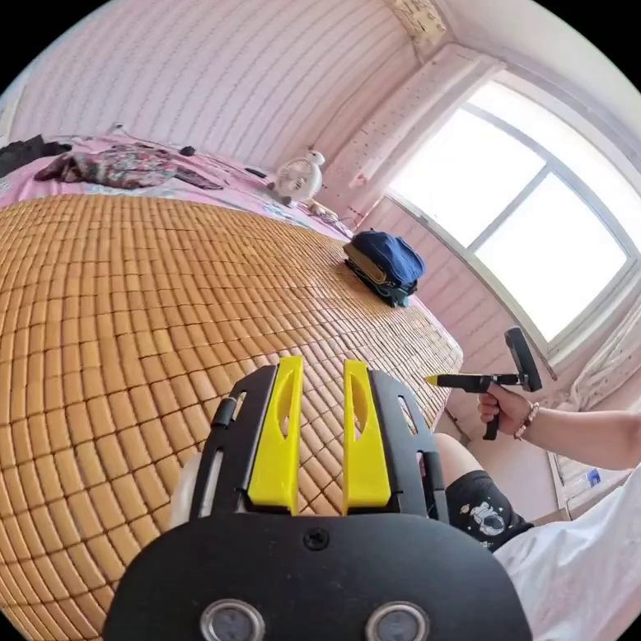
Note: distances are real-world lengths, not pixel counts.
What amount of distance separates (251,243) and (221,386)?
42.7 centimetres

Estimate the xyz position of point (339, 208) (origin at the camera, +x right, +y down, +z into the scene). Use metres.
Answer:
(0.164, -0.991, 1.945)

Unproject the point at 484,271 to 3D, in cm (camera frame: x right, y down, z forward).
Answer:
(127.2, -42.6, 153.6)

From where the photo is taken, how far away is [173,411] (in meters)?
0.201

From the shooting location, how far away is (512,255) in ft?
4.609

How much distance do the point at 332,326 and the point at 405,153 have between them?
1799 millimetres

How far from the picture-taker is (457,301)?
1.564 meters

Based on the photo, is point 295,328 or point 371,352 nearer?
point 295,328

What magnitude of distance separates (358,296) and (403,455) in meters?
0.674

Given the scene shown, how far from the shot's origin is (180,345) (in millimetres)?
265

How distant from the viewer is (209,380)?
254 mm

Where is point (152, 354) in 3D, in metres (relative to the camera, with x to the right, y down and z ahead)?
(-0.200, 0.034, 0.232)

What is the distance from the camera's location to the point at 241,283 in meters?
0.440

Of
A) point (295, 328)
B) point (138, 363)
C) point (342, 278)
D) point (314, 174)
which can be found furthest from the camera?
point (314, 174)

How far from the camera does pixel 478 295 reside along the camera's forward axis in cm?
147.8

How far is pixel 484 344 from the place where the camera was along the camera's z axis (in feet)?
4.820

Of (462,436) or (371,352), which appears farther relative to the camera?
(462,436)

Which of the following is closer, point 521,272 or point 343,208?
point 521,272

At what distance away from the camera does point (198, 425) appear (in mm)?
207

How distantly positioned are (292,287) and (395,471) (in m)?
0.495

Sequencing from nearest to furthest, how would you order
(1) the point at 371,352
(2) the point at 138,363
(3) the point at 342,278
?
(2) the point at 138,363 → (1) the point at 371,352 → (3) the point at 342,278

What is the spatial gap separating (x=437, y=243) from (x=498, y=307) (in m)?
0.660

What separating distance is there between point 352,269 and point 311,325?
46.6 cm
